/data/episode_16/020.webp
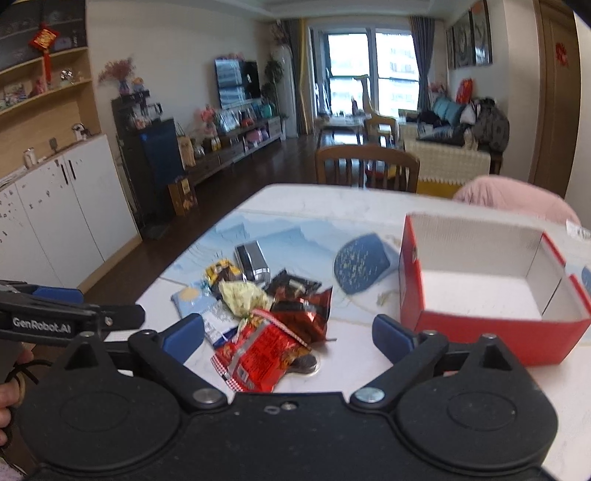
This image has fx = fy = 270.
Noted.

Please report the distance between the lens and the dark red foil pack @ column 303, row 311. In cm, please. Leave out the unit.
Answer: 33.8
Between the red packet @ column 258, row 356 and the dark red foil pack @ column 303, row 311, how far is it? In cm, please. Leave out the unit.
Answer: 7.8
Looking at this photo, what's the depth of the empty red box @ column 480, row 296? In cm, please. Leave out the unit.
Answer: 37.9
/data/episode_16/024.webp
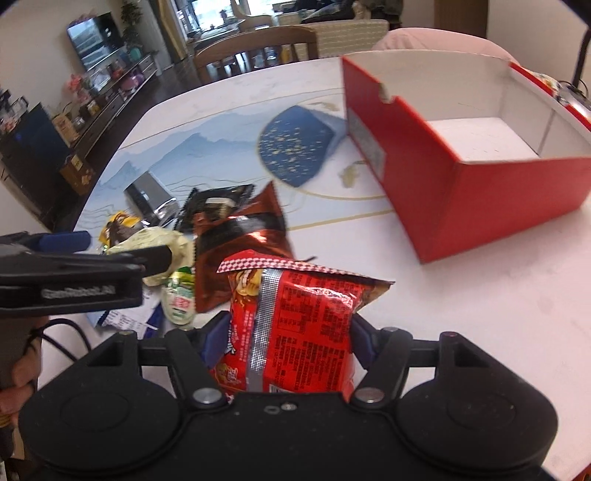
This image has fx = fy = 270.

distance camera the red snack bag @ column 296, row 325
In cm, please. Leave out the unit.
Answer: 12.3
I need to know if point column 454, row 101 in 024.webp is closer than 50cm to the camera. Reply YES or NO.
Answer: YES.
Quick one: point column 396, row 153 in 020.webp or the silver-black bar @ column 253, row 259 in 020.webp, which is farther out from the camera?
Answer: point column 396, row 153 in 020.webp
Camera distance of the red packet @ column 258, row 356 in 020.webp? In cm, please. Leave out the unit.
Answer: 30.7
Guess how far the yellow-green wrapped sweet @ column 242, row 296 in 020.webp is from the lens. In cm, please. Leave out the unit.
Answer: 36.9
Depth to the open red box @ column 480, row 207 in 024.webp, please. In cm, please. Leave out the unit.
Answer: 15.2
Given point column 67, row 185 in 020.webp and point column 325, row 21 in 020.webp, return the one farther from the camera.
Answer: point column 325, row 21 in 020.webp
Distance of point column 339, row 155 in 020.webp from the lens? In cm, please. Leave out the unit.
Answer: 111.1
